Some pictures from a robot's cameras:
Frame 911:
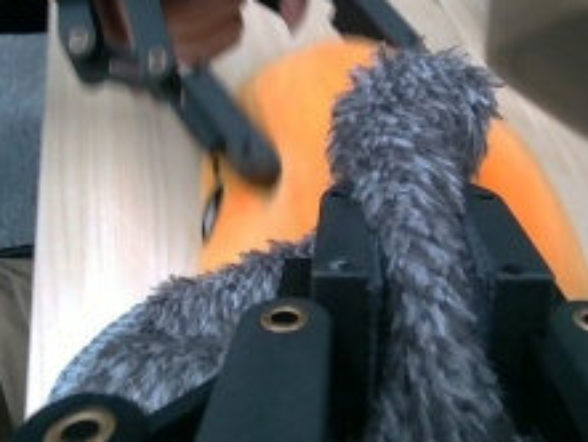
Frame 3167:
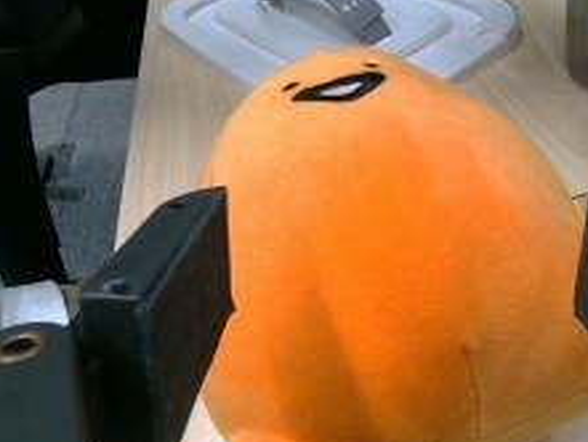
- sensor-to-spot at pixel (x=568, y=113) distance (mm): 296
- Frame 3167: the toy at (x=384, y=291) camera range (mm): 132
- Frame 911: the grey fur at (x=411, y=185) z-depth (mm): 85
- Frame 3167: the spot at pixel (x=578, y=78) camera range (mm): 306
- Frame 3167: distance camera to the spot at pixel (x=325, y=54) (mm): 189
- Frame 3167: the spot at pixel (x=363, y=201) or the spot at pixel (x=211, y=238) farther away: spot at pixel (x=363, y=201)
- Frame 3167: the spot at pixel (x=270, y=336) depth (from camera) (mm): 139
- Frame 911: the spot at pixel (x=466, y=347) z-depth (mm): 71
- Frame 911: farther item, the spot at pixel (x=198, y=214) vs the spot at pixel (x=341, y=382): spot at pixel (x=198, y=214)
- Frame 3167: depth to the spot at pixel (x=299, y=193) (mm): 146
